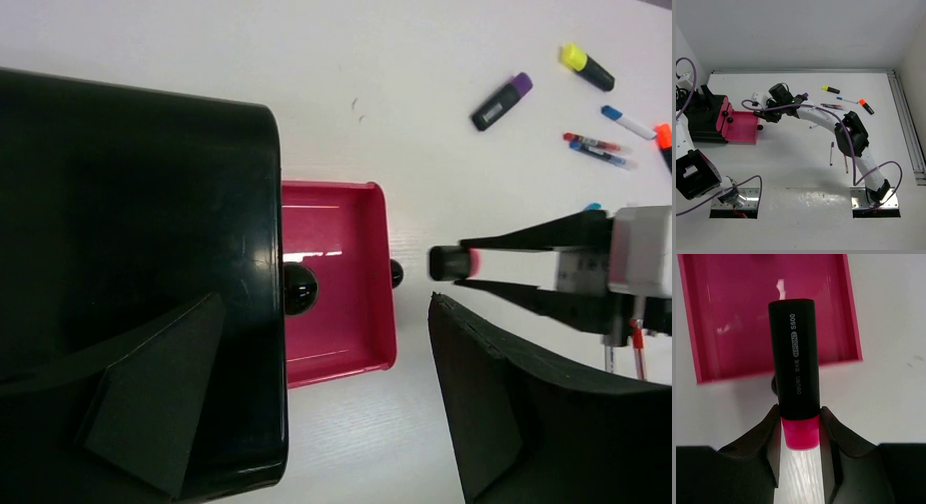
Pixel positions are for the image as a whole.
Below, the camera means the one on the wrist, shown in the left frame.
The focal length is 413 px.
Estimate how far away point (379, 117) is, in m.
0.440
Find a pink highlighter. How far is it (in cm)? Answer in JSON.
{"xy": [454, 263], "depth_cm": 28.4}
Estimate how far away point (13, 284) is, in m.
0.149
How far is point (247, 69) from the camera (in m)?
0.382
